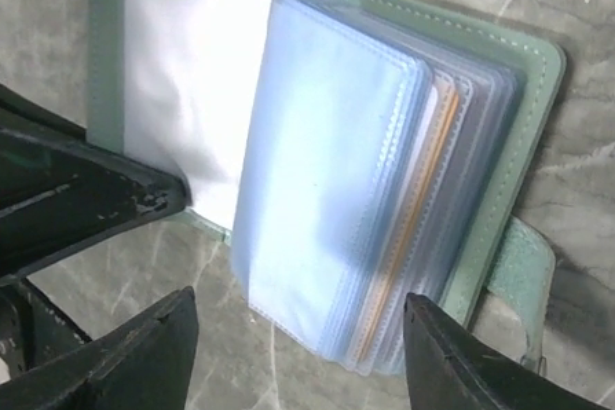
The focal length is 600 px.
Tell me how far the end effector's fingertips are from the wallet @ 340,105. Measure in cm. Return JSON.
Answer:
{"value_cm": 5.1}
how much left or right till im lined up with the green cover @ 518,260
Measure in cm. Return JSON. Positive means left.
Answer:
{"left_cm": -5.6}
